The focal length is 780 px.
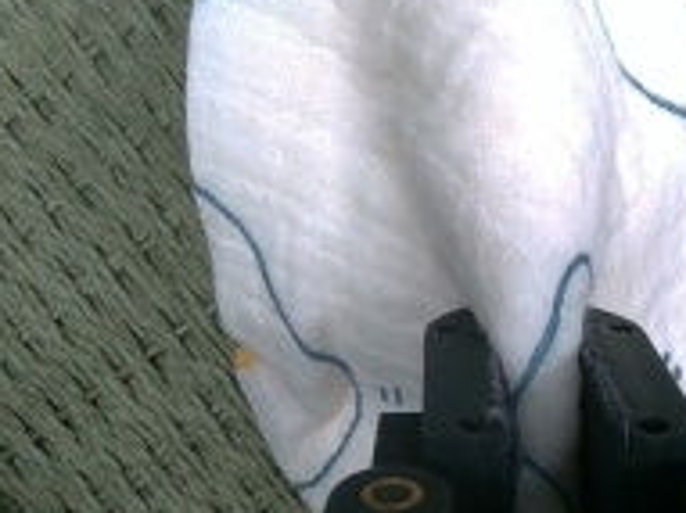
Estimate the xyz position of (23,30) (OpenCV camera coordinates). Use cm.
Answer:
(-8.7, -6.2, 23.8)

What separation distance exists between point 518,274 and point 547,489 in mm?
26

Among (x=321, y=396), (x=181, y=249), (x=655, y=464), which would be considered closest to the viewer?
(x=655, y=464)

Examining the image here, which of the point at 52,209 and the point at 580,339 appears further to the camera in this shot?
the point at 52,209

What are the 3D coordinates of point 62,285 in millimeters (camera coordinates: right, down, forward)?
(-78, 9, 236)

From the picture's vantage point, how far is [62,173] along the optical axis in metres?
0.235

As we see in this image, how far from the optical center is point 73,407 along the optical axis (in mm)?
235

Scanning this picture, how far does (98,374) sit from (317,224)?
0.137 m

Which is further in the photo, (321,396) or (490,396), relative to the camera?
(321,396)

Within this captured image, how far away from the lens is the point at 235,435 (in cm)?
22.6

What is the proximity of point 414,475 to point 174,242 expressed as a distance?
0.166 metres

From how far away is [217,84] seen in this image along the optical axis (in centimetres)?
12.6

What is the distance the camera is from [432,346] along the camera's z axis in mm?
96

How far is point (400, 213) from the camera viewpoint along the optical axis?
10.9 centimetres

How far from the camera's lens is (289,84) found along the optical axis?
0.120 metres

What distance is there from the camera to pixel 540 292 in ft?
0.286

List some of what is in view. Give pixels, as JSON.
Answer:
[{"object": "white cloth", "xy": [454, 127]}]

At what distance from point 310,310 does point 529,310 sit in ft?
0.154
